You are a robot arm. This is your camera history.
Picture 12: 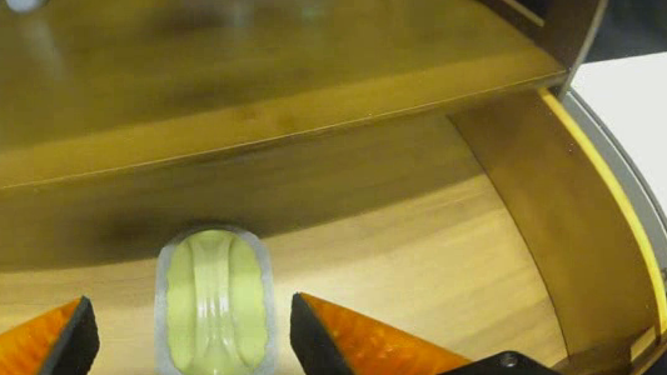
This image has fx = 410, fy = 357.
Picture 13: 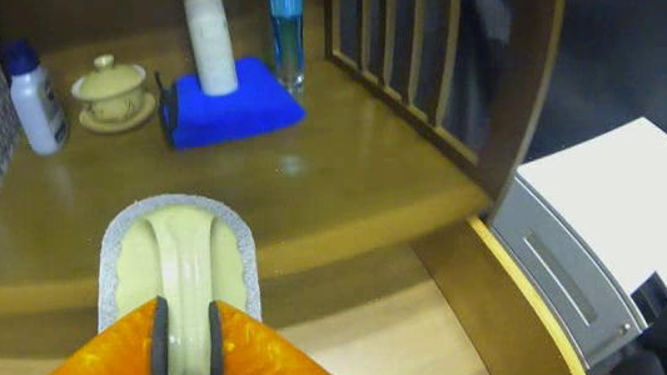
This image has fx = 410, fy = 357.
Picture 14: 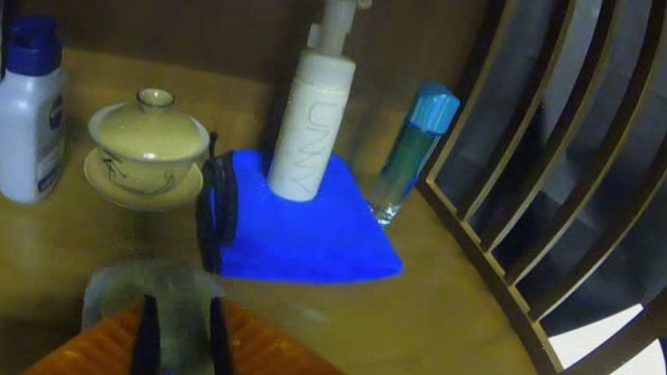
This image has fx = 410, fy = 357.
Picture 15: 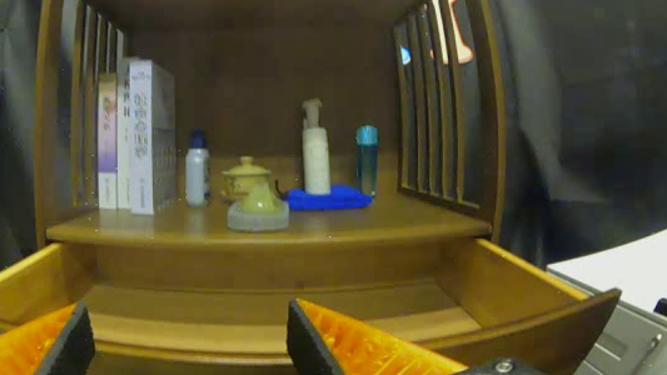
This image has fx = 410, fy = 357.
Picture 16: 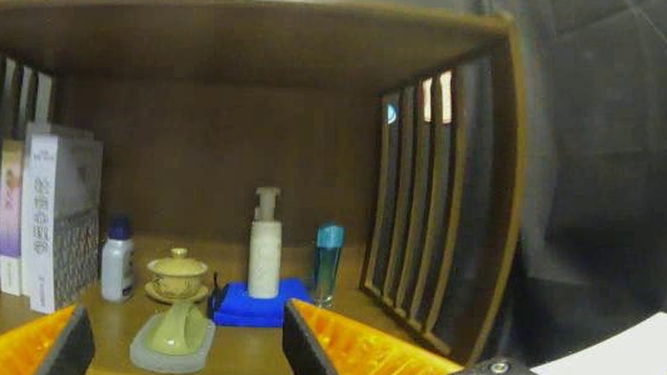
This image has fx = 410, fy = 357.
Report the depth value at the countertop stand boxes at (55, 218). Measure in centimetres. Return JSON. {"estimate_cm": 36.5}
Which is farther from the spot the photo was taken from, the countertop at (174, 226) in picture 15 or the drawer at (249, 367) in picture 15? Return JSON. {"estimate": "countertop"}
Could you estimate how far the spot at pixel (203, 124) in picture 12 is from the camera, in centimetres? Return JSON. {"estimate_cm": 19.1}
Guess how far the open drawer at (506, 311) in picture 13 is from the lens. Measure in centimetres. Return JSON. {"estimate_cm": 30.3}
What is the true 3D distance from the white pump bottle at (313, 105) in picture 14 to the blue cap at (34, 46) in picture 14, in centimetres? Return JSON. {"estimate_cm": 18.8}
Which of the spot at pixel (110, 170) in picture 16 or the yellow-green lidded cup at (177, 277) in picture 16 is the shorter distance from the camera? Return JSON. {"estimate": "yellow-green lidded cup at (177, 277) in picture 16"}
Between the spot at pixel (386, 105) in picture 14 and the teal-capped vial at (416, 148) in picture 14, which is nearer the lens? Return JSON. {"estimate": "teal-capped vial at (416, 148) in picture 14"}
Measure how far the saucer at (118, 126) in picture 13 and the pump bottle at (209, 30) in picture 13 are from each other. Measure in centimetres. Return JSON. {"estimate_cm": 15.2}
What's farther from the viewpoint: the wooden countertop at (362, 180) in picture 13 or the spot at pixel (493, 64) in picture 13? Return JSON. {"estimate": "spot at pixel (493, 64) in picture 13"}
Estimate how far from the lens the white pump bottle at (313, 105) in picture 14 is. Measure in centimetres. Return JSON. {"estimate_cm": 28.4}
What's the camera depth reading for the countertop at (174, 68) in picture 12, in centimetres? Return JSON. {"estimate_cm": 21.4}
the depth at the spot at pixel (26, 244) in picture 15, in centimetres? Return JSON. {"estimate_cm": 88.2}
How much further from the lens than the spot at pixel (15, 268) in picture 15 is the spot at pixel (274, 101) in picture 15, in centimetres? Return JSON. {"estimate_cm": 44.7}
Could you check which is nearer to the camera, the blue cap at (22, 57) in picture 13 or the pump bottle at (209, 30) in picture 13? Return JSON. {"estimate": "blue cap"}
